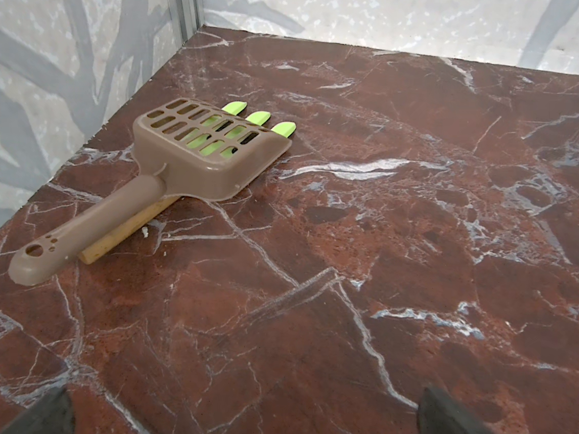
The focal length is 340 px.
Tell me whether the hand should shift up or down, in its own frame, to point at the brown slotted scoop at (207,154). up
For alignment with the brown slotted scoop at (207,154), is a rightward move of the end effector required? no
